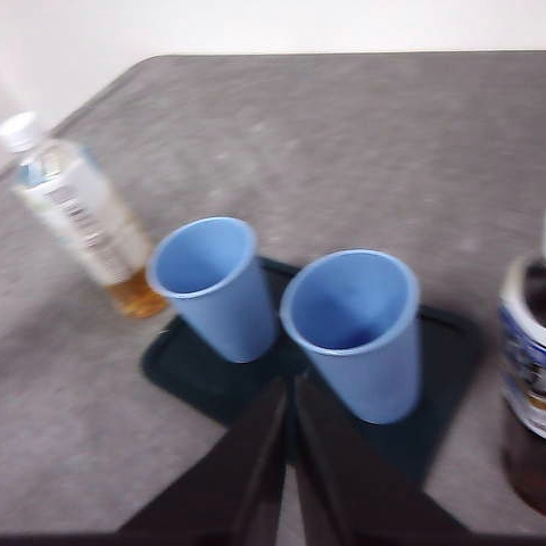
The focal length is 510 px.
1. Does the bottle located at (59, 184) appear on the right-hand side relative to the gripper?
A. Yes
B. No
B. No
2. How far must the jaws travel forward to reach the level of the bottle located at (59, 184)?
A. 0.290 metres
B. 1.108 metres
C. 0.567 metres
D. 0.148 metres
A. 0.290 metres
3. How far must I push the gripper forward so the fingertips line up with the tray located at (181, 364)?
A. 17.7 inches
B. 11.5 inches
B. 11.5 inches
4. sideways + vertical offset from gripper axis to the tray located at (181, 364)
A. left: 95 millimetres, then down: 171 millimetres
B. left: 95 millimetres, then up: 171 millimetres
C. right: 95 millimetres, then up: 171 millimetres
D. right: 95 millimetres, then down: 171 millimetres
A. left: 95 millimetres, then down: 171 millimetres
